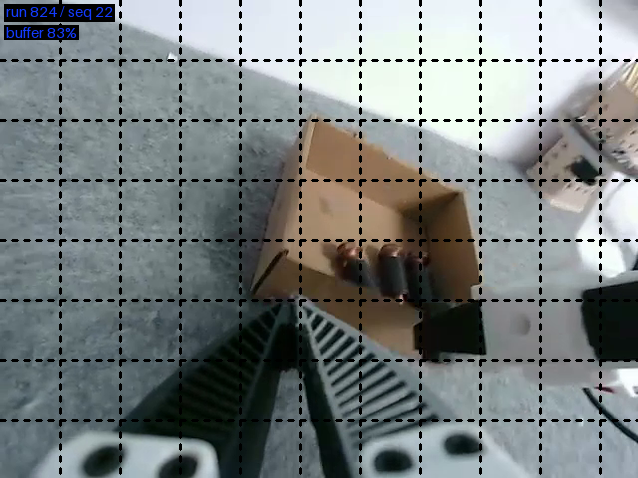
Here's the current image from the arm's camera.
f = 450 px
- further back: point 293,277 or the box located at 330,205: the box located at 330,205
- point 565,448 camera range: 33 centimetres
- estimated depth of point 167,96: 37 centimetres
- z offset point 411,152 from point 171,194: 21 centimetres
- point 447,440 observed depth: 7 centimetres
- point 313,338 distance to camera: 11 centimetres
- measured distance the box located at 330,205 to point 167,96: 16 centimetres
